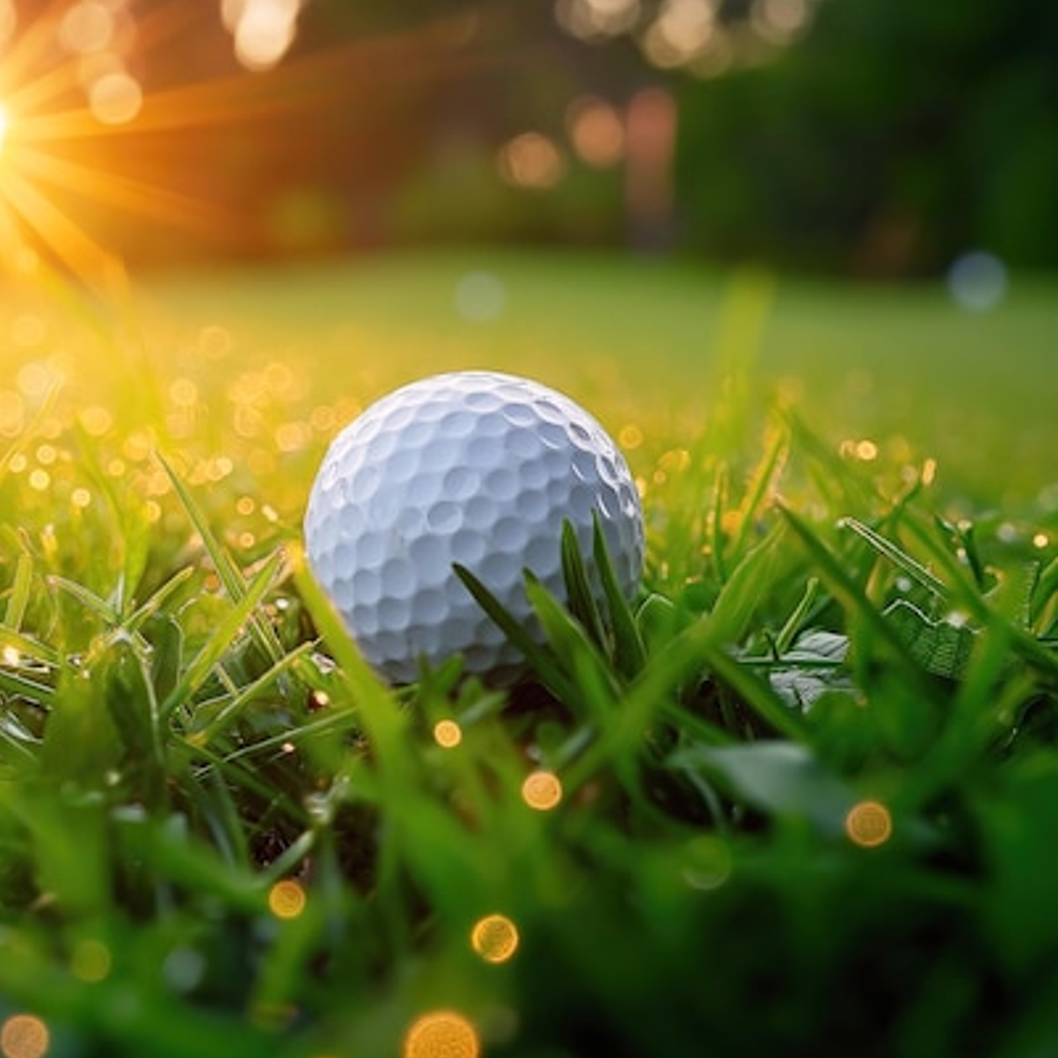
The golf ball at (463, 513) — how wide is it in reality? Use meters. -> Approximately 0.04 meters.
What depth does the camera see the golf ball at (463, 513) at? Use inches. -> Around 10 inches.
